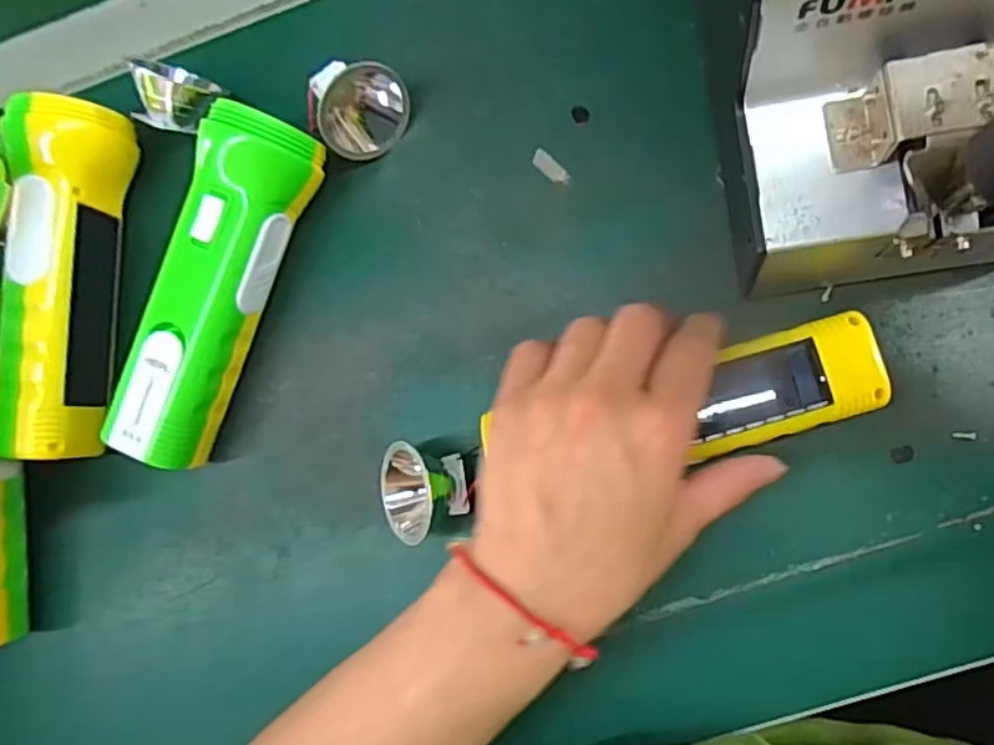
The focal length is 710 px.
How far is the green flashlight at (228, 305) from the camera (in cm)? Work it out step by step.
Opposite edges: (272, 116), (132, 460)
Physical span ≈ 17.4 cm
Span in the image = √((272 - 132)² + (460 - 116)²) = 371 px
Depth = focal length · physical span / span in the image = 710 · 17.4 / 371 = 33.3 cm
